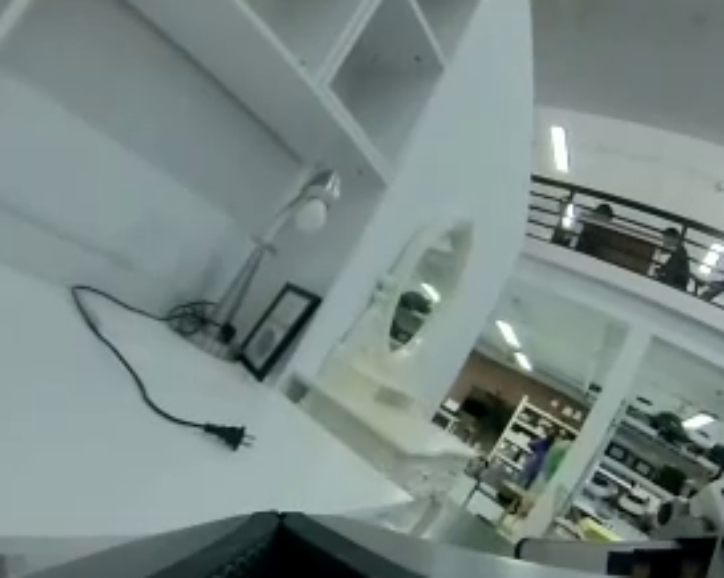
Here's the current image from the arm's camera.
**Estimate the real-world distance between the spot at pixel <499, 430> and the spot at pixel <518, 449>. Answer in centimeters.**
36.4 centimeters

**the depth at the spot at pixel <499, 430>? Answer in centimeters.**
520.1 centimeters

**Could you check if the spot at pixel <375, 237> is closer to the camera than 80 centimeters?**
no

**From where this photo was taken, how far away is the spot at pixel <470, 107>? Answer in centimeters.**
152.3 centimeters

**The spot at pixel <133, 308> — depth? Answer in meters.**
0.714 meters

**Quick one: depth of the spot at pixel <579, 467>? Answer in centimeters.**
338.4 centimeters

